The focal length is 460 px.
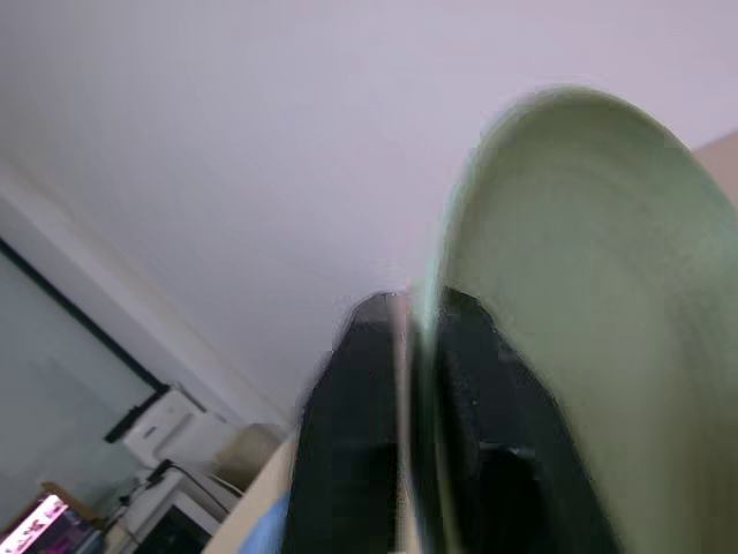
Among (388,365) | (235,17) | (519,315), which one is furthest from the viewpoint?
(235,17)

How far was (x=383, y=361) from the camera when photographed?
69 mm

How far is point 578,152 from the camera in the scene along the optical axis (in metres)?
0.143

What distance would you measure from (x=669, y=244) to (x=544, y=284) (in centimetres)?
7.1

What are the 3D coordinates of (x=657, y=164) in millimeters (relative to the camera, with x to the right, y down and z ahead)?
(103, -39, 157)

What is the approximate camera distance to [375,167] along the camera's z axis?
81.4 cm

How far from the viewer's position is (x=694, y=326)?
16.6 cm

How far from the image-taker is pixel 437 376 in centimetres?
7.5

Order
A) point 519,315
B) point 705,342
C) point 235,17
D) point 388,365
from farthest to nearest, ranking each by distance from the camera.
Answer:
1. point 235,17
2. point 705,342
3. point 519,315
4. point 388,365

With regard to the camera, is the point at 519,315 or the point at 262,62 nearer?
the point at 519,315

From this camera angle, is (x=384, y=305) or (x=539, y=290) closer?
(x=384, y=305)

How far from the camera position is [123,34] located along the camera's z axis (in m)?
0.885

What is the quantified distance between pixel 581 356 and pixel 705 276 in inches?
2.97

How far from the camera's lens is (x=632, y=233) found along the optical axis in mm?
157

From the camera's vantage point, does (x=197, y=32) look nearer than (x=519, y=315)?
No

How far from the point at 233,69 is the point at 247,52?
0.047m

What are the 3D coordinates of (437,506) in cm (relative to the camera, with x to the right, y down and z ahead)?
(1.1, 3.5, 6.9)

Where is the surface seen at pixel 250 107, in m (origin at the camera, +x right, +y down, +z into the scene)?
(-0.212, -0.319, 0.859)

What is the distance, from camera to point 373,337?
0.074 m

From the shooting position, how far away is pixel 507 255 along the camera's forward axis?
0.396 ft

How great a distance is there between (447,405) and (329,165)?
823 millimetres

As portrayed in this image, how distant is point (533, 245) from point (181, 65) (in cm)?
93.2
